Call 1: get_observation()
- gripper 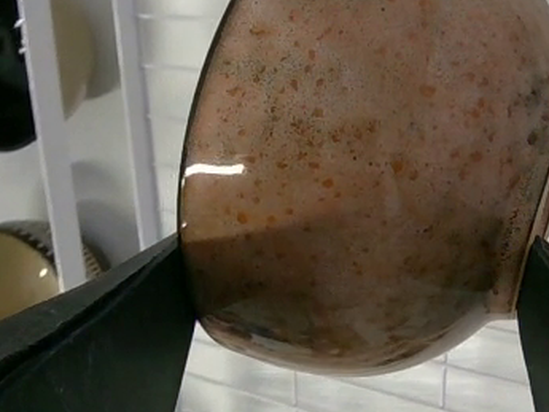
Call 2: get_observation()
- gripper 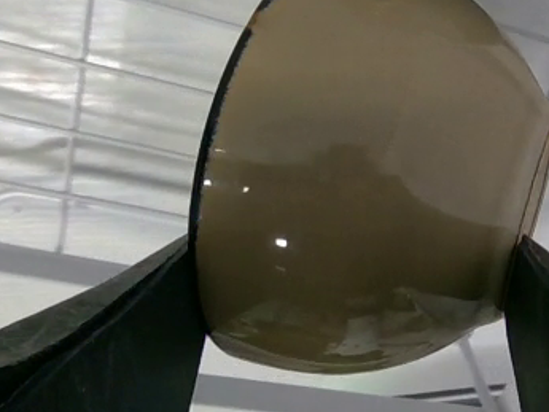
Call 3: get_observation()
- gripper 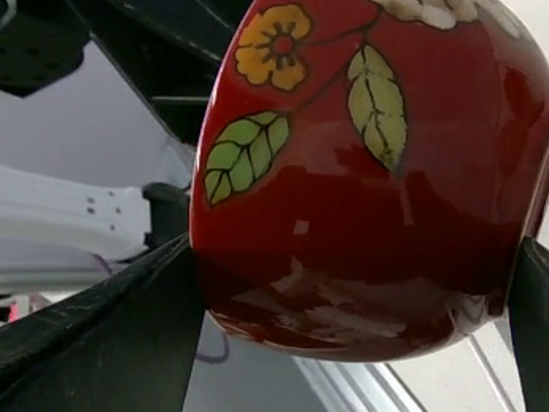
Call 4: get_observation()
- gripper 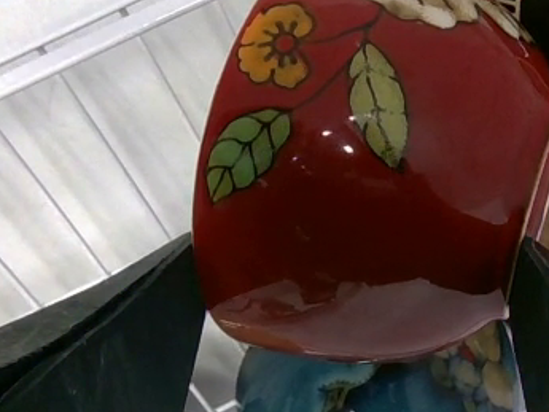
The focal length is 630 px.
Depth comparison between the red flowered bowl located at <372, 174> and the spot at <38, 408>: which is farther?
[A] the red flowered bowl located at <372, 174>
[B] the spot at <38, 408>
A
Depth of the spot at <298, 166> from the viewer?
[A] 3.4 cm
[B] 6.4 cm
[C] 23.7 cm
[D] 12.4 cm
D
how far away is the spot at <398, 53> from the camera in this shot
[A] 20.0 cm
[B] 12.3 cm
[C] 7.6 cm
B
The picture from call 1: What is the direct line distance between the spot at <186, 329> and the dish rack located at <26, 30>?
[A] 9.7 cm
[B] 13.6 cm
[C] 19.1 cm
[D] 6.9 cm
C
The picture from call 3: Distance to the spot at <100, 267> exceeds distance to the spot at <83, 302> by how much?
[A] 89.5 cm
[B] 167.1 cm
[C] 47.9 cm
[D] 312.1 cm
A
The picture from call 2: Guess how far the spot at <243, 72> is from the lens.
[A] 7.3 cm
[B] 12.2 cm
B
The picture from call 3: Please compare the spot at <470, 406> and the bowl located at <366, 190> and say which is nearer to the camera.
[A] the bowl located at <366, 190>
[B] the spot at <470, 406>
A
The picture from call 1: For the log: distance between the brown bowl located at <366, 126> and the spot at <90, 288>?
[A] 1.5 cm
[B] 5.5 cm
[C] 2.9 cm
B
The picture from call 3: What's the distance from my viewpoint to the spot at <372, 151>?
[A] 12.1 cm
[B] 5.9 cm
A
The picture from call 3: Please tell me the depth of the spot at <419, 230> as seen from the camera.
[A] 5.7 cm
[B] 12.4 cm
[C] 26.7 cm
B
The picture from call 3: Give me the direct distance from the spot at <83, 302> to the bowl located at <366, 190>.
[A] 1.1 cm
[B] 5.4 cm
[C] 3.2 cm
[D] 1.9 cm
B
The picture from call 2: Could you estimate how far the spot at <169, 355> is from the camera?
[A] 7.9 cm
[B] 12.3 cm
B
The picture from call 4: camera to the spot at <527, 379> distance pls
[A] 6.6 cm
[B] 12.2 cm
B
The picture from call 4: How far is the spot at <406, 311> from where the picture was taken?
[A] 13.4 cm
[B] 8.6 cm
A
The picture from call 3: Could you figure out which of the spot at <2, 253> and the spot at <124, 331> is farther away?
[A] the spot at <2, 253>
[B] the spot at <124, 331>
A
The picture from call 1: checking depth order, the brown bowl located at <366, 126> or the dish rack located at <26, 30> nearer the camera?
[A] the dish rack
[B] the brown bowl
B
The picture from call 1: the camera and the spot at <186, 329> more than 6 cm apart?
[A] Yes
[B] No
A
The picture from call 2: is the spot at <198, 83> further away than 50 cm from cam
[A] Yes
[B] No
B
